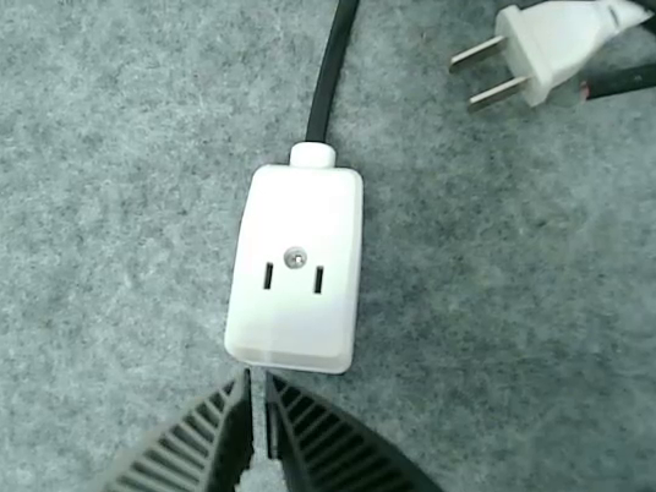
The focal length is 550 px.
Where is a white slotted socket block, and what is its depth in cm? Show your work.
Position in the image: (293, 285)
Opposite edges: (236, 249), (360, 262)
Size in pixels = √((360 − 236)² + (262 − 249)²) = 125 px
Actual size ≈ 3.0 cm
Distance = focal length × actual size ÷ size in pixels = 550 × 3.0 ÷ 125 = 13.2 cm
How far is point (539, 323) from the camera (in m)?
0.142
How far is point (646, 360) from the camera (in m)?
0.139
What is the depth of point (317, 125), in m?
0.147
